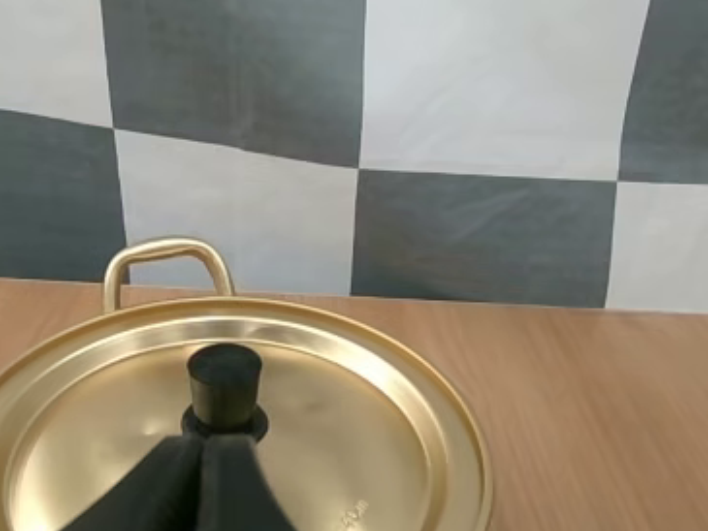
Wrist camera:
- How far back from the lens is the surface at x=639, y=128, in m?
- 0.458 metres
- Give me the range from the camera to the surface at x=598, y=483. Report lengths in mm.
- 338 millimetres
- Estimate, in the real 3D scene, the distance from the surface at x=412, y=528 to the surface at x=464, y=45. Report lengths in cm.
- 30.0 centimetres
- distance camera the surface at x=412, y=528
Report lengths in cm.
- 22.0 centimetres
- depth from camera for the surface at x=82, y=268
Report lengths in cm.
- 52.6 centimetres
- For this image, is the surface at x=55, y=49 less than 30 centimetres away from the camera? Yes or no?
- no
